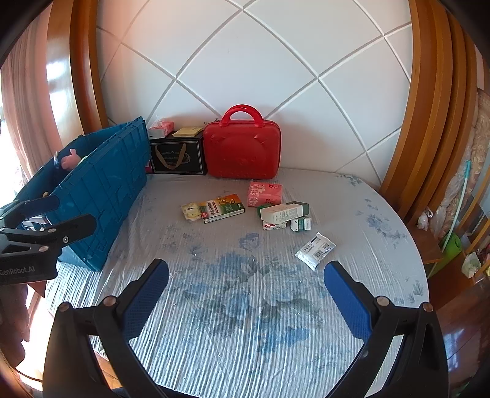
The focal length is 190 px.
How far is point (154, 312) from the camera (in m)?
0.377
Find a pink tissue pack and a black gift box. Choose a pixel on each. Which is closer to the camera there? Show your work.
Pink tissue pack: at (261, 194), depth ~ 63.7 cm
Black gift box: at (174, 155), depth ~ 75.8 cm
Compare the depths: 63.7 < 75.8
Closer: pink tissue pack
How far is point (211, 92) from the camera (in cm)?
68.1
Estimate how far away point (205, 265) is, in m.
0.490
